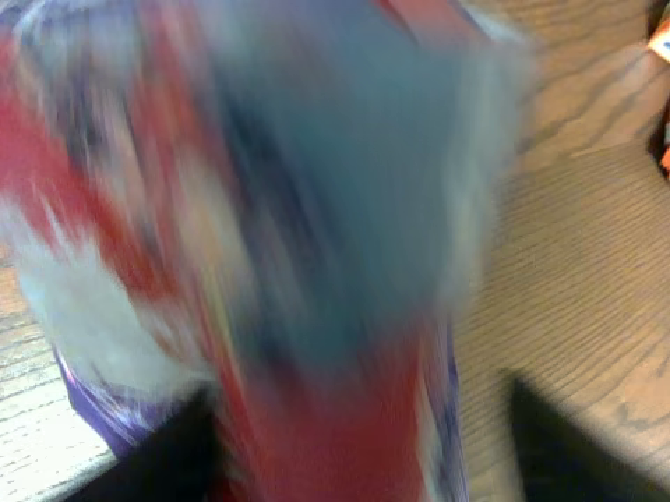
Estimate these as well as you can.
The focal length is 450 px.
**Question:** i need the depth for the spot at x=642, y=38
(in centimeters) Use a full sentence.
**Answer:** Relative to the camera, the spot at x=642, y=38 sits at a depth of 29.3 centimeters.

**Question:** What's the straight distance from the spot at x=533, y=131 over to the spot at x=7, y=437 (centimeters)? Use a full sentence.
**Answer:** Taking depth into account, the spot at x=533, y=131 and the spot at x=7, y=437 are 27.9 centimeters apart.

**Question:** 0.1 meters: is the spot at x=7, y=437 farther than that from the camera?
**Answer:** Yes.

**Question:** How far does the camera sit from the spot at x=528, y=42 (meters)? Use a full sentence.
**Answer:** The depth of the spot at x=528, y=42 is 0.249 meters.

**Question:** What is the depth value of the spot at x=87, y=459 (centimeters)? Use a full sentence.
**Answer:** Looking through the camera, the spot at x=87, y=459 is about 16.8 centimeters away.

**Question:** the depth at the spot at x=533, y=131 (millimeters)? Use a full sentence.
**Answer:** The spot at x=533, y=131 appears at a camera distance of 254 millimeters.

